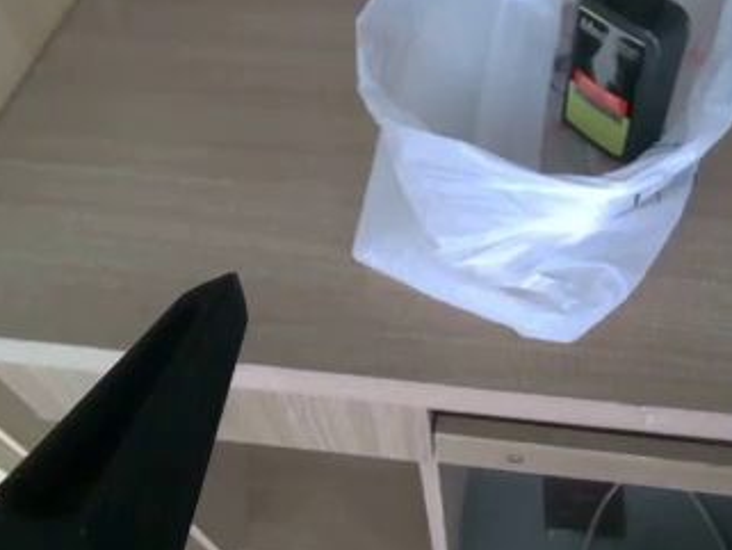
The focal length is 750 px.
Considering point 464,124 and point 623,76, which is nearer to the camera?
point 623,76

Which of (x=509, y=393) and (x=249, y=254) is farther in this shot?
(x=249, y=254)

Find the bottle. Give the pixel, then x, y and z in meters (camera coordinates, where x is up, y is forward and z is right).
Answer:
(621, 51), at (0.122, 0.414, 0.140)

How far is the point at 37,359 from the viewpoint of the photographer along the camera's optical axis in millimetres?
445

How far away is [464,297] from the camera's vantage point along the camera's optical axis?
37.1cm

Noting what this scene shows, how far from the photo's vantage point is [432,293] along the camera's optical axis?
1.270 feet

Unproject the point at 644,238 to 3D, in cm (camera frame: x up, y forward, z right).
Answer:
(1.7, 36.2, 13.5)

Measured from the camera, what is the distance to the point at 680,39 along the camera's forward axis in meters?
0.403

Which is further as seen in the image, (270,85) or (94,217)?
(270,85)

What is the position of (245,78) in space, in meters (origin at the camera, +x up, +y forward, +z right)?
(0.133, 0.548, -0.082)

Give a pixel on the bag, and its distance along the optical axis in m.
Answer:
[509,222], 0.347 m

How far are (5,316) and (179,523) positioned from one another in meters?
0.378

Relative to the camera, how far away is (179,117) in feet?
1.740

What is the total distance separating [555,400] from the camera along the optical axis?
377 millimetres

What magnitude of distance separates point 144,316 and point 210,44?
9.24 inches

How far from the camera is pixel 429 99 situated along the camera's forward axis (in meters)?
0.476

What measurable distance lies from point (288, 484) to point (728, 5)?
2.438 feet

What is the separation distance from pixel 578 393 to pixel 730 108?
16.4 cm

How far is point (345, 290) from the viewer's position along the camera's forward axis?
0.429 meters
